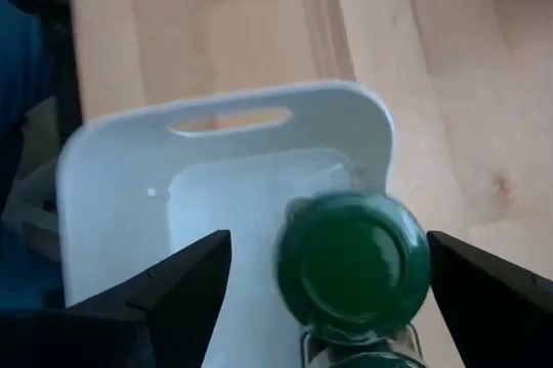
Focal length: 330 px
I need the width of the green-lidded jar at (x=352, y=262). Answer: Roughly 4.2 centimetres.
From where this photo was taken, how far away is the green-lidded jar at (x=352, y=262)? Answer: Roughly 9.0 centimetres.
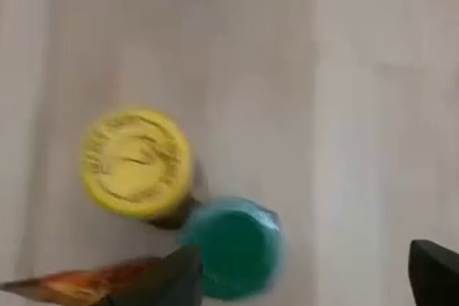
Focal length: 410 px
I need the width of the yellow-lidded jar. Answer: Roughly 4.7 centimetres.
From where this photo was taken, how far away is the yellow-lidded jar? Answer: Roughly 17.7 centimetres.
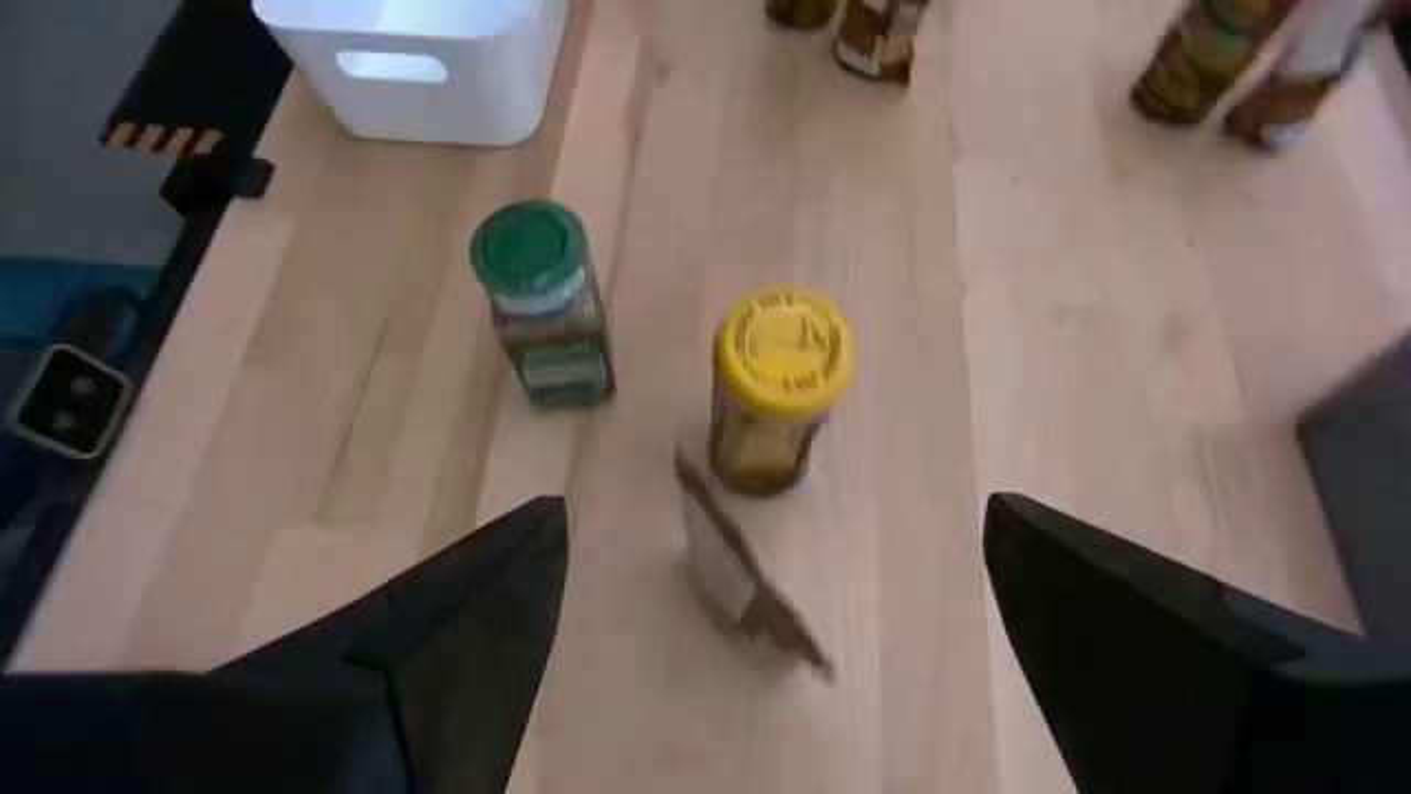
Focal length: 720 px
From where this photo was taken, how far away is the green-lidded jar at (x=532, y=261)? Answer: Roughly 26.2 centimetres.
